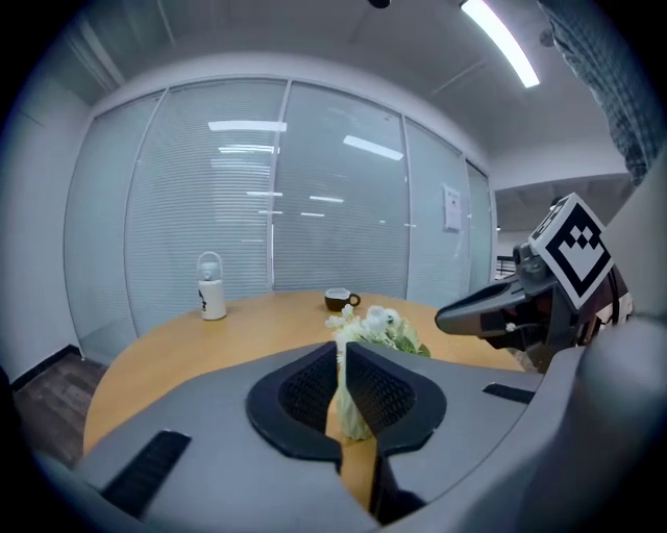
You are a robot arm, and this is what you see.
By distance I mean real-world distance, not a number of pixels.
Measured point to point, the spot at pixel 403,210 and the spot at pixel 220,153 are 1367 millimetres apart.
The image puts the spot at pixel 356,234 at a depth of 1065 millimetres.
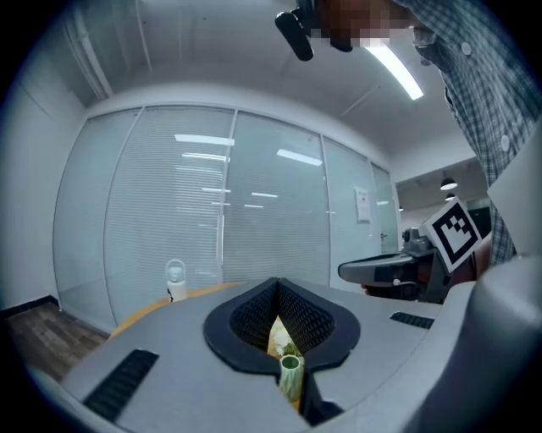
Measured point to point, the spot at pixel 262,210 and the spot at pixel 312,275 are 785 millimetres apart.
The image puts the spot at pixel 381,206 at a depth of 1771 millimetres.
